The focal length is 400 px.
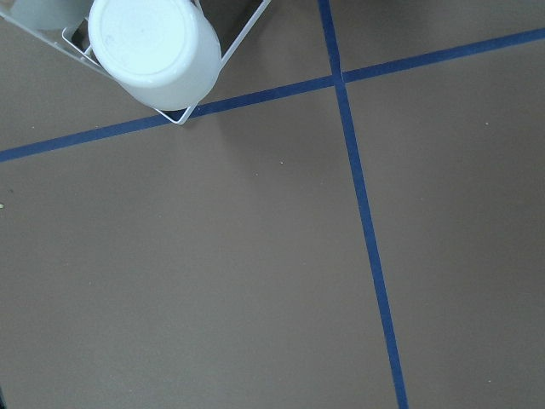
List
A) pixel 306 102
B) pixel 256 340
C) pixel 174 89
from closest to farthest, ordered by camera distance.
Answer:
pixel 174 89
pixel 306 102
pixel 256 340

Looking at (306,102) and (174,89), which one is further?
(306,102)

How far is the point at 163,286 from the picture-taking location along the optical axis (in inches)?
15.30

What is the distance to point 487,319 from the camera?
0.385 meters

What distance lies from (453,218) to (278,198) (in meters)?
0.168

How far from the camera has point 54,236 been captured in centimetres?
38.6

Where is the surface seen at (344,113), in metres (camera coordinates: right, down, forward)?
(0.067, -0.086, 0.368)

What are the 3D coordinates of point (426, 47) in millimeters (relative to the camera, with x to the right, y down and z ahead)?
(140, -145, 360)

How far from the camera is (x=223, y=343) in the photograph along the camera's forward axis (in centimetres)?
39.4

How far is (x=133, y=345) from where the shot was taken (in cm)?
39.6

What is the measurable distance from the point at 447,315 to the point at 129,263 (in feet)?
1.035

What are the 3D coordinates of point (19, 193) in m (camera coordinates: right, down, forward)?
(-0.245, -0.012, 0.382)

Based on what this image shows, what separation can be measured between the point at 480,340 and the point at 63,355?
0.417 m

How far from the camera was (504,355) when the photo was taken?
0.389 metres

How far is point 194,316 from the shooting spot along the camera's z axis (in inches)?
15.41

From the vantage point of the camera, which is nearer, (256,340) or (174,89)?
(174,89)

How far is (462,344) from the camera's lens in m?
0.389

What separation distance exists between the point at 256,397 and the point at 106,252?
208 mm

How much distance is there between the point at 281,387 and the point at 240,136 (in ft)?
0.826

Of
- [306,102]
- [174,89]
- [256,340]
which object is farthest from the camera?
[256,340]

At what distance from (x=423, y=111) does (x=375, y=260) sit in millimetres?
147

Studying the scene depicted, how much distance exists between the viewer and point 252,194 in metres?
0.377
